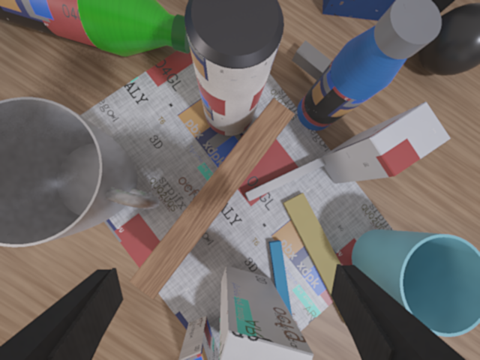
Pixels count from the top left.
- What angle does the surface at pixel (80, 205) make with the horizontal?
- 0 degrees.
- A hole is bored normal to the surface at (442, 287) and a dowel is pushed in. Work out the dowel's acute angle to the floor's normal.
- 85 degrees.
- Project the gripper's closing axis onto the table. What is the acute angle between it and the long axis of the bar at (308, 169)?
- 25 degrees.
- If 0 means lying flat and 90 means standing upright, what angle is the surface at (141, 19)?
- 40 degrees.
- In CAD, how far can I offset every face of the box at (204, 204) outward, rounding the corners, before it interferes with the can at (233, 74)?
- 0.3 in.
